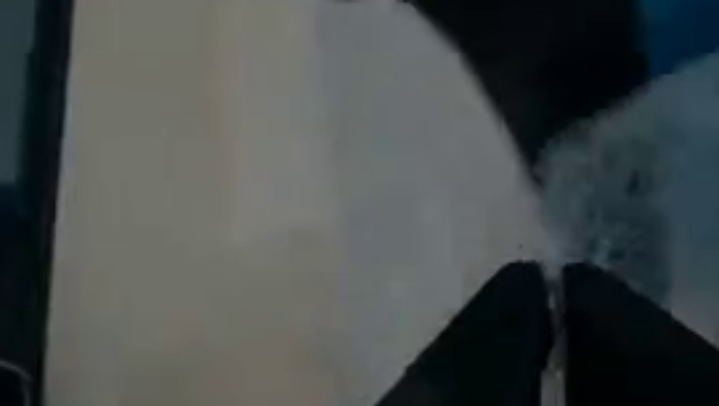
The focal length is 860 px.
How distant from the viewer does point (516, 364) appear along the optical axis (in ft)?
0.243

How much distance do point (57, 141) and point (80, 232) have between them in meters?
0.054

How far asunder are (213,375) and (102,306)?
0.199ft

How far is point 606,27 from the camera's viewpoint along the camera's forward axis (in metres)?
0.151

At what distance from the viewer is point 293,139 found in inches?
13.95

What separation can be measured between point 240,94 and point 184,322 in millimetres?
102

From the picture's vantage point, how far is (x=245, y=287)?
0.329 meters

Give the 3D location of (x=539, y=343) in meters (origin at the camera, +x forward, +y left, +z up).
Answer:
(0.080, -0.017, -0.013)

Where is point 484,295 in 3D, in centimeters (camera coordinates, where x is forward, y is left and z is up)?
(9.3, -1.4, -1.0)

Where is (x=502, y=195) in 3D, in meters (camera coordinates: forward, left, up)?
(0.310, -0.053, 0.003)

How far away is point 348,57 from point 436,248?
0.101 meters

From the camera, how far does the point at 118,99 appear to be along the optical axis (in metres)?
0.400

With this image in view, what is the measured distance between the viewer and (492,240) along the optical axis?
302 mm

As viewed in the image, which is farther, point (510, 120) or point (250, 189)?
point (250, 189)

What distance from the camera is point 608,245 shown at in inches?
5.35

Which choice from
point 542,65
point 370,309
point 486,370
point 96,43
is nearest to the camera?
point 486,370

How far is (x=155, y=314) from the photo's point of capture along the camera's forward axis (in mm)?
337

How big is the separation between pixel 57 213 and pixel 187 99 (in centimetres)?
7.2

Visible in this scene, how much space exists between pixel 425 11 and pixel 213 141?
0.770 ft

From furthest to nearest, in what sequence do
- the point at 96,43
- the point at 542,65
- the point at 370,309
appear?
1. the point at 96,43
2. the point at 370,309
3. the point at 542,65

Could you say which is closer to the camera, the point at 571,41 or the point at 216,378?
the point at 571,41

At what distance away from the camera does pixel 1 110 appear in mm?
422

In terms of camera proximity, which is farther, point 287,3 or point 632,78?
point 287,3
